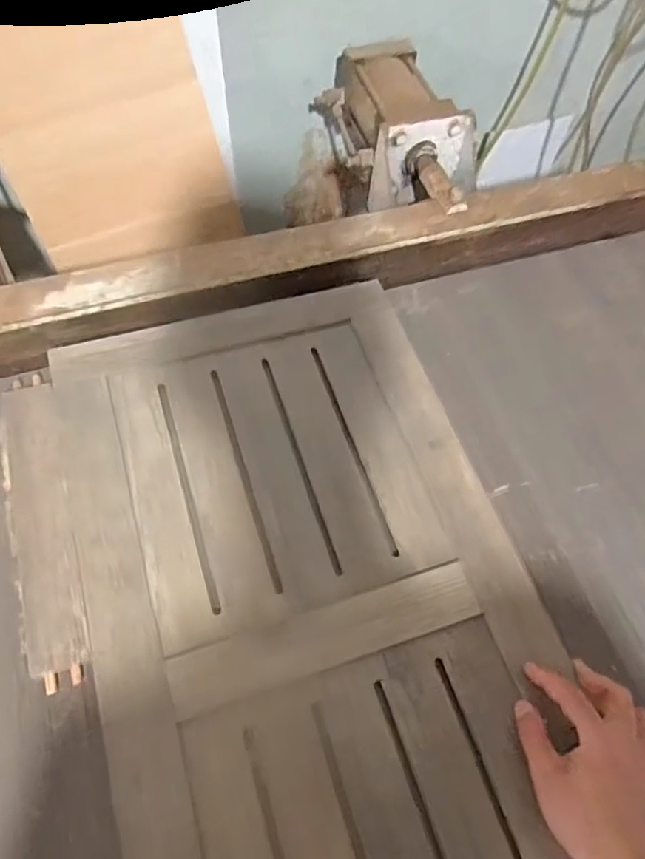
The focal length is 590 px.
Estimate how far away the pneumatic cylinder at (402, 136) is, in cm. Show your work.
Endpoints: (392, 41), (392, 208)
True size: about 25.3 cm
Apparent size = 208 - 41 = 167 px
Depth = focal length * true size / apparent size = 590 * 25.3 / 167 = 89.4 cm
